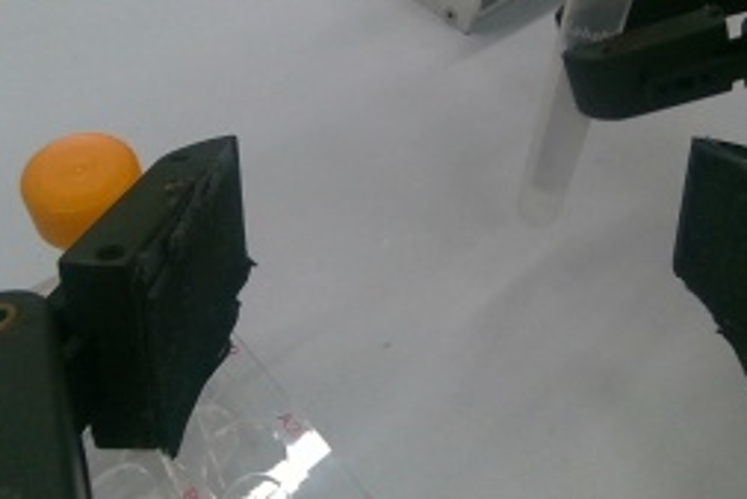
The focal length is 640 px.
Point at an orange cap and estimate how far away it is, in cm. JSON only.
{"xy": [72, 181], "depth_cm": 11.5}
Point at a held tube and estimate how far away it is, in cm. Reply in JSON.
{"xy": [594, 36], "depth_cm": 17.0}
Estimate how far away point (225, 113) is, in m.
0.301
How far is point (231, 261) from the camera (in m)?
0.091
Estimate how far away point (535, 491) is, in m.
0.202
